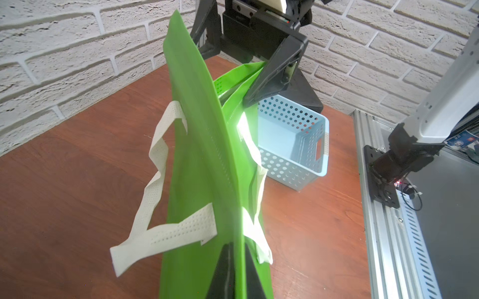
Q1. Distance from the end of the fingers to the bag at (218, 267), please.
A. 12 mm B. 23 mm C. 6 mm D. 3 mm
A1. B

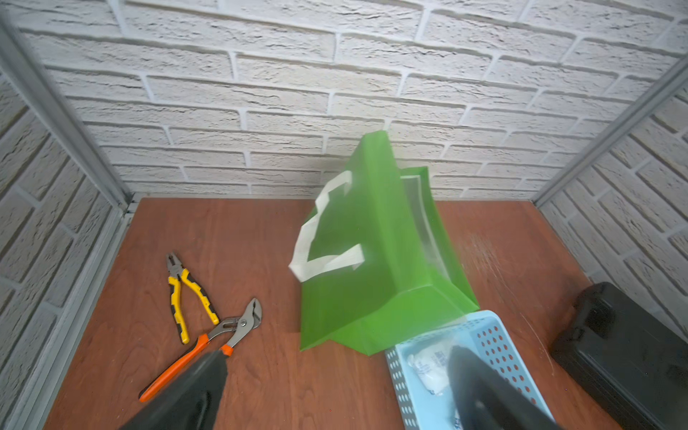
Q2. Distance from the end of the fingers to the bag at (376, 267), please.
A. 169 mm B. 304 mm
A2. A

